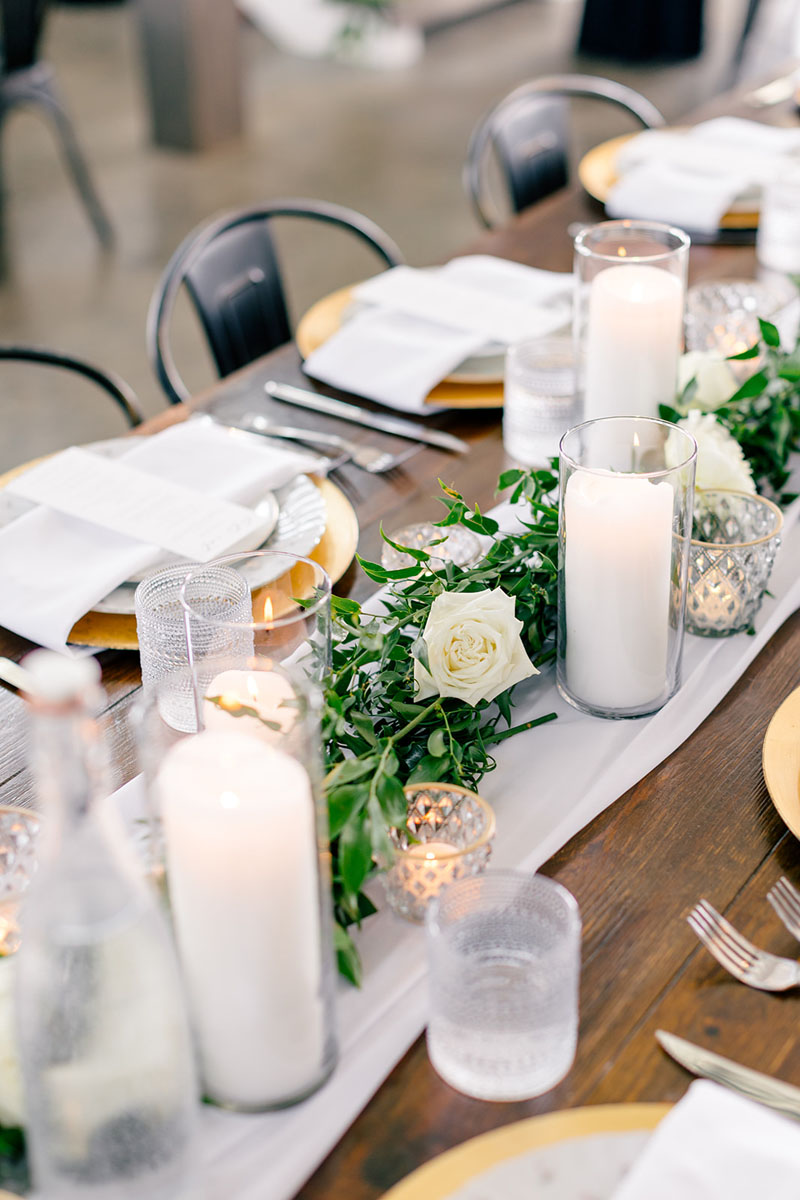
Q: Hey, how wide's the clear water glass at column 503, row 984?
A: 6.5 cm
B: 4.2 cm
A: A
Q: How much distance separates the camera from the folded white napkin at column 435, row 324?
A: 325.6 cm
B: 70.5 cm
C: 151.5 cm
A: C
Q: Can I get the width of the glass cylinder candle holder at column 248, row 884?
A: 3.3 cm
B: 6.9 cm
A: B
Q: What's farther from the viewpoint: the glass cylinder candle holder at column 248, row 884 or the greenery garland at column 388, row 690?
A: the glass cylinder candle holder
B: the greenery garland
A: B
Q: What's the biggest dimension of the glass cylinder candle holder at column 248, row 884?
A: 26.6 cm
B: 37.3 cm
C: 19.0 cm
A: C
